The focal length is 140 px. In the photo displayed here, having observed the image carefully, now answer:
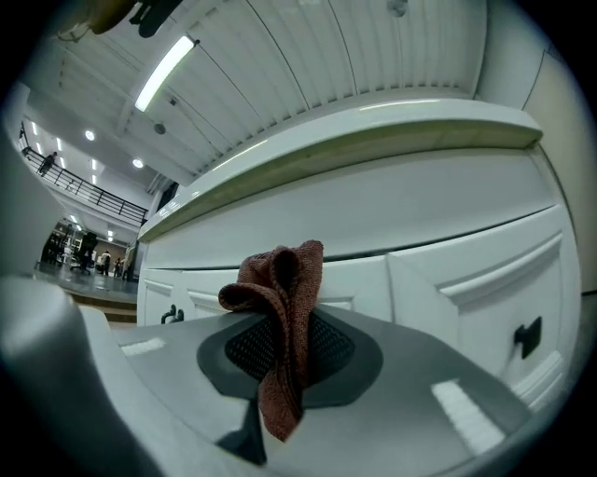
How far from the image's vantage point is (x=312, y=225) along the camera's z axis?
135 mm

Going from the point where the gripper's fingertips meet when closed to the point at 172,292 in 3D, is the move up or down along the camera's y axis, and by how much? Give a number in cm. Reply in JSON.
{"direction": "down", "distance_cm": 5.9}

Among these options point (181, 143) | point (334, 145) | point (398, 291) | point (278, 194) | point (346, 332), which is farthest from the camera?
point (181, 143)

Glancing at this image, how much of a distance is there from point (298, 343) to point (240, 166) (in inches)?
7.51

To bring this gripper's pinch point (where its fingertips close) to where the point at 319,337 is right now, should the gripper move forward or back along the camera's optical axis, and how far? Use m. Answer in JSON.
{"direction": "back", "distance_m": 0.029}

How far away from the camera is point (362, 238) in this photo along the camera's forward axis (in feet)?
0.370

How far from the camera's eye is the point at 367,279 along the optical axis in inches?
3.94

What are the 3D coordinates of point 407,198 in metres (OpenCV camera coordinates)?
(0.098, -0.032, 0.106)

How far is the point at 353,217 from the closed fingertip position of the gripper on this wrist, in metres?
0.090

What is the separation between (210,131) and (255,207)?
274.8 centimetres

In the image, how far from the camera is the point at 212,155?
2.308 m

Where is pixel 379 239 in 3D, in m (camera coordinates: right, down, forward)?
(0.067, 0.005, 0.107)

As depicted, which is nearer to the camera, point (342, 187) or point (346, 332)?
point (346, 332)

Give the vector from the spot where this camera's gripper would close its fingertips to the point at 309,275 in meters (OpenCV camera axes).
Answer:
(0.015, -0.024, -0.010)

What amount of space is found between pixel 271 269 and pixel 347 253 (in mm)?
63

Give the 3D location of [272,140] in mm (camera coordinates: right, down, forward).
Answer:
(-30, -114, 150)

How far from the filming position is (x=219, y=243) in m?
0.180

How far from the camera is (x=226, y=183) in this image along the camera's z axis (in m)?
0.164

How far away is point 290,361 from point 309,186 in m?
0.162

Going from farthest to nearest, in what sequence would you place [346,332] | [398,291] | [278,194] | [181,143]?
1. [181,143]
2. [278,194]
3. [398,291]
4. [346,332]

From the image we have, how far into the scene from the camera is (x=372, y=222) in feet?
0.371

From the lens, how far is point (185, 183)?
2611 millimetres

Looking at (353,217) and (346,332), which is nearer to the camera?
(346,332)

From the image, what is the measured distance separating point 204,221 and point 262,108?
2.308 m

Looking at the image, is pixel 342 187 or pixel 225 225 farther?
pixel 225 225

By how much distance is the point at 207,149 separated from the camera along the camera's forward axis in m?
2.160

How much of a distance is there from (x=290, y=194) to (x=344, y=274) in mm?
102
